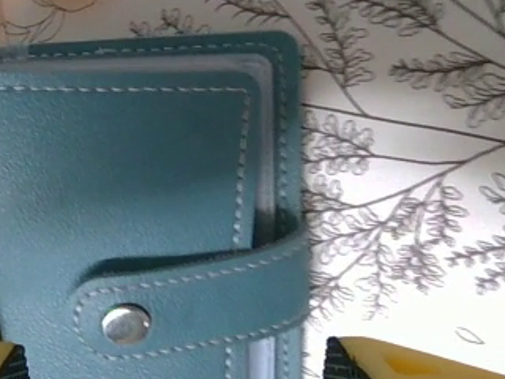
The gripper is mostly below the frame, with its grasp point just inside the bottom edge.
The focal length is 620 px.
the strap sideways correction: 0.4 in to the right
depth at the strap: 4.8 in
